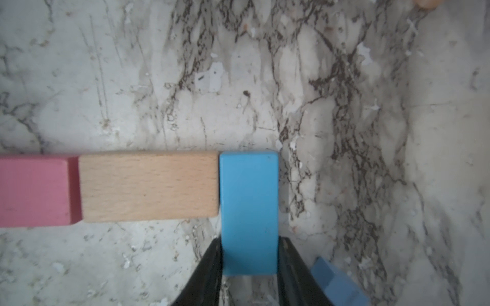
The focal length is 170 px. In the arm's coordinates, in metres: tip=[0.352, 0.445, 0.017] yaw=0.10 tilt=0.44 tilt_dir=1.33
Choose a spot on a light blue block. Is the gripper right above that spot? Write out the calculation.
Light blue block: at (249, 208)
Going straight down, the gripper lands at: (247, 249)
Gap right in the image ≈ 0.000 m
Gap up in the image ≈ 0.025 m
Image right, in the arm's axes = (cos(yaw), sin(yaw)) = (cos(0.10), sin(0.10)) = (0.995, 0.100)
Image up, in the arm's axes = (-sin(yaw), cos(yaw)) = (-0.100, 0.995)
Move = gap right * image right + gap up * image up = 0.000 * (0.995, 0.100) + 0.025 * (-0.100, 0.995) = (-0.003, 0.025) m
Goal = tip + move = (0.352, 0.445) + (-0.003, 0.025) = (0.349, 0.470) m
Distance to move = sqrt((-0.003)^2 + 0.025^2) = 0.025 m
Lined up (within 0.02 m)? 0.025 >= 0.02, so no
